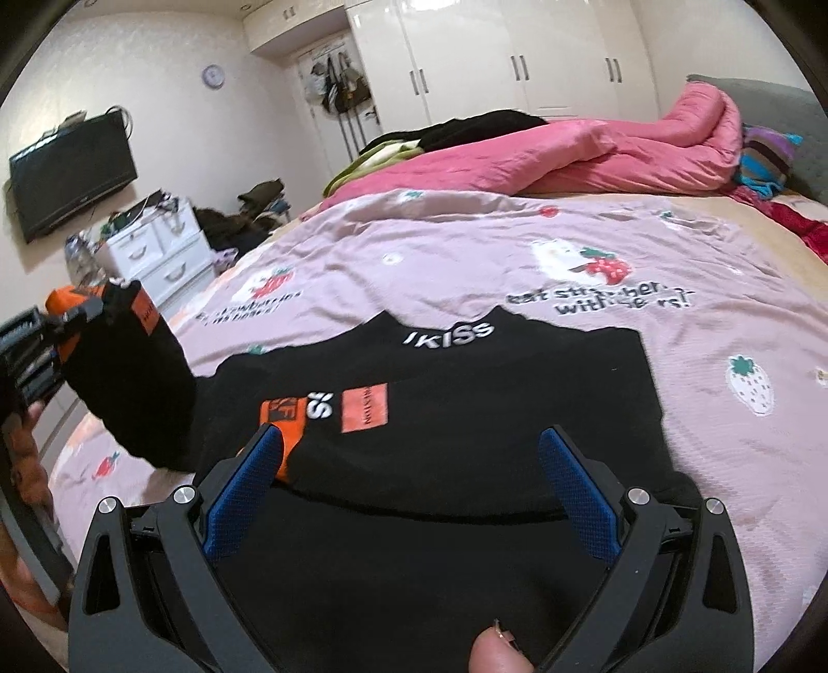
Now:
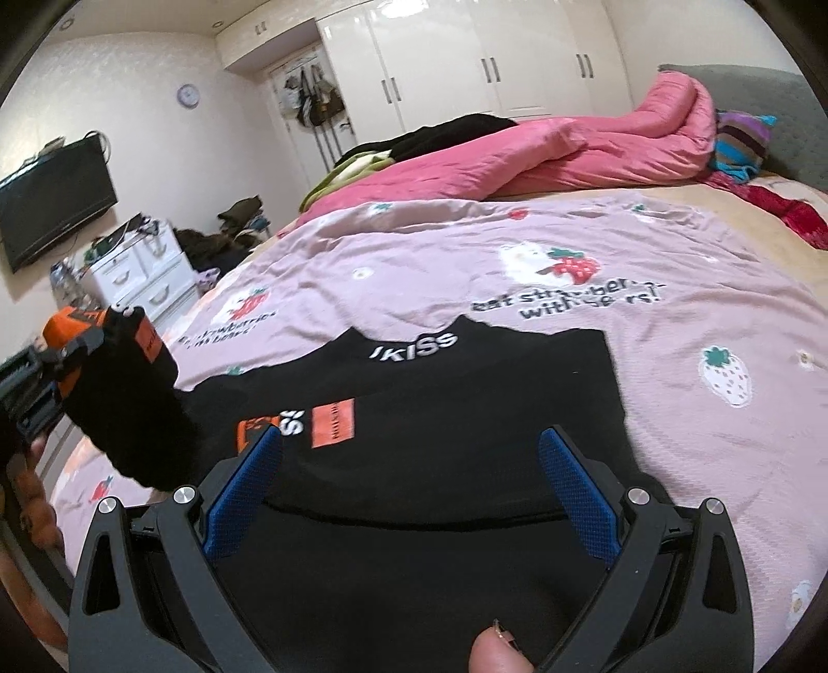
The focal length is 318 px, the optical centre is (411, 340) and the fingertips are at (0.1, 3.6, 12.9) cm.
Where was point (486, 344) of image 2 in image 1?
[522, 336]
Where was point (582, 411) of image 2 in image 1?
[620, 408]
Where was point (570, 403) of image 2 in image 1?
[608, 399]
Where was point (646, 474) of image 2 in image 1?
[680, 473]
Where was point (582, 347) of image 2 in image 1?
[618, 345]
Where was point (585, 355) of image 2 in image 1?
[621, 354]
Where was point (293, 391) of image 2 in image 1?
[321, 373]
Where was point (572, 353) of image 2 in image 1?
[608, 351]
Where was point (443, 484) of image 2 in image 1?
[482, 475]
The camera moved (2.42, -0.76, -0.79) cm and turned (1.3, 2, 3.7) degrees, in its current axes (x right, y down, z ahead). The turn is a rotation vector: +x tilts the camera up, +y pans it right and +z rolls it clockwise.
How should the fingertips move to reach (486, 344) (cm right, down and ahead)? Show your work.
In image 1: (522, 336)
Lens distortion: too large to triangulate
Estimated depth ≈ 30.6 cm
Right of the camera = (x - centre x) · depth / focal length = (486 - 411) · 30.6 / 318 = 7.2 cm
Down from the camera = (y - centre y) · depth / focal length = (344 - 340) · 30.6 / 318 = 0.4 cm
From the fingertips = (right, down, depth) - fingertips = (7.2, 0.4, 30.6) - (0.1, 3.6, 12.9) = (7.1, -3.2, 17.7) cm
Would closing now pinch that exact spot? no
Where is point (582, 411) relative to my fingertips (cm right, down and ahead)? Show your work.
In image 1: (620, 408)
Lens distortion: too large to triangulate
Estimated depth ≈ 20.3 cm
Right of the camera ≈ 12.4 cm
Down from the camera ≈ 5.1 cm
From the fingertips = (right, down, depth) - fingertips = (12.4, 5.1, 20.3) - (0.1, 3.6, 12.9) = (12.3, 1.5, 7.4) cm
Would closing now pinch that exact spot? no
